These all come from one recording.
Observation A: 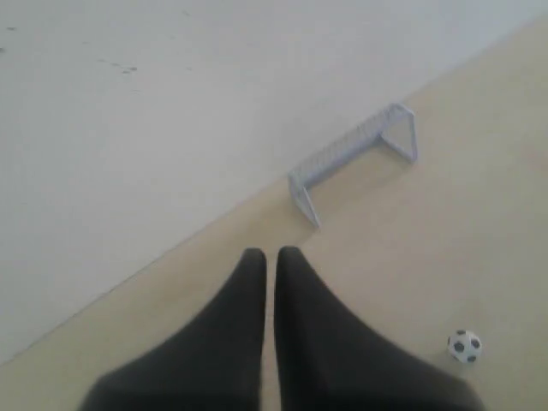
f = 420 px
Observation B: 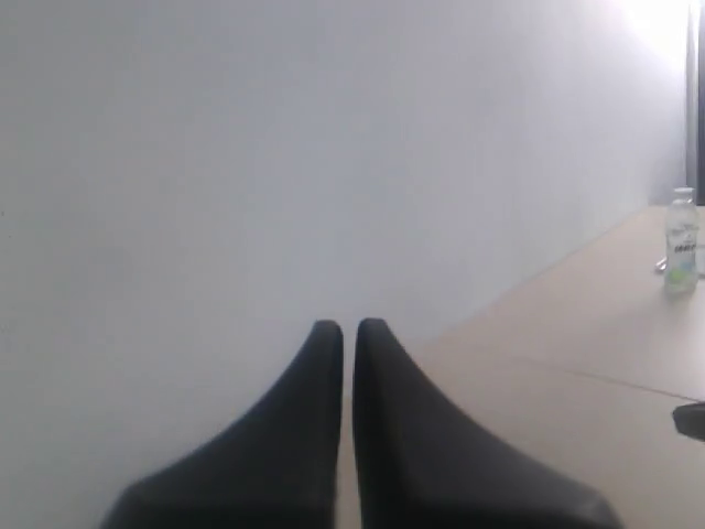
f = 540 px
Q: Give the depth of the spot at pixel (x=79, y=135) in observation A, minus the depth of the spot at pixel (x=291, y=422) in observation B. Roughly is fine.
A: 48 cm
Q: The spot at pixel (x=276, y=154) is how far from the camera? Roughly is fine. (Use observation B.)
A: approximately 82 cm
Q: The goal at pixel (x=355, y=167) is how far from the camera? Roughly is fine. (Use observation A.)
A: approximately 73 cm
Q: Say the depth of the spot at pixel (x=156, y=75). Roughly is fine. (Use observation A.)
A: approximately 56 cm
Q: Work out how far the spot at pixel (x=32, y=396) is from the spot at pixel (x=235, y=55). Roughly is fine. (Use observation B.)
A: approximately 50 cm
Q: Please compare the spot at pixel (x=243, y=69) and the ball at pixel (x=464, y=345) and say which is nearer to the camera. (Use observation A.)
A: the ball at pixel (x=464, y=345)
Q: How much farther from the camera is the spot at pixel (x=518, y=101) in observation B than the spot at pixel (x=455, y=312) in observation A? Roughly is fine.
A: 79 cm
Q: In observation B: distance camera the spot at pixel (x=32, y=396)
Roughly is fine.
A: approximately 62 cm
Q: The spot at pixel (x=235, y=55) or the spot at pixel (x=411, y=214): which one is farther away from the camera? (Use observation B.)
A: the spot at pixel (x=411, y=214)
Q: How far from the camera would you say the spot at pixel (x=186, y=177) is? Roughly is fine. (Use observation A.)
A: approximately 68 cm
